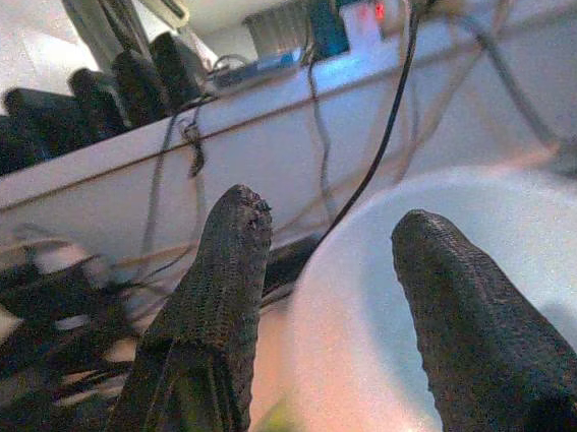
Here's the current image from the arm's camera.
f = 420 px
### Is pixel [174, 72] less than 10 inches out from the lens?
no

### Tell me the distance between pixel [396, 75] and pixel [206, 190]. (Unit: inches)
about 11.2 inches

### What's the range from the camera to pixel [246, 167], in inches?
about 21.3 inches

